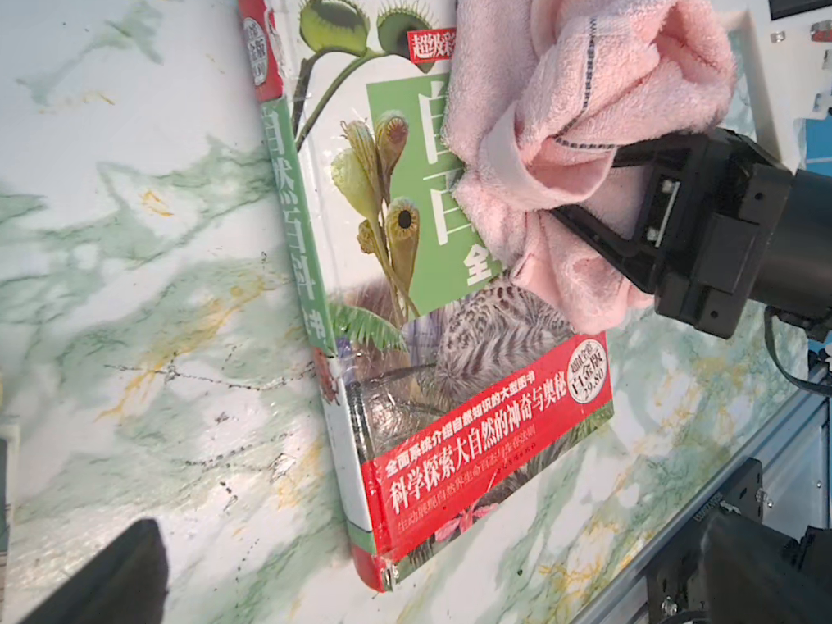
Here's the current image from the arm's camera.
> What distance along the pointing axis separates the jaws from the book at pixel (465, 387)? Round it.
About 15 cm.
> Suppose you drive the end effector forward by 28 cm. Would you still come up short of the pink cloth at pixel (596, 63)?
no
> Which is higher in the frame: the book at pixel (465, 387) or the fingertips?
In the frame, the book at pixel (465, 387) appears higher than the fingertips.
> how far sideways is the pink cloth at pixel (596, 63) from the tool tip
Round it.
It's 7 cm to the right.
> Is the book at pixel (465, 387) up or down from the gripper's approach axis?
The gripper should go down.
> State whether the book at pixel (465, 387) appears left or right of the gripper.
Right, that's it.
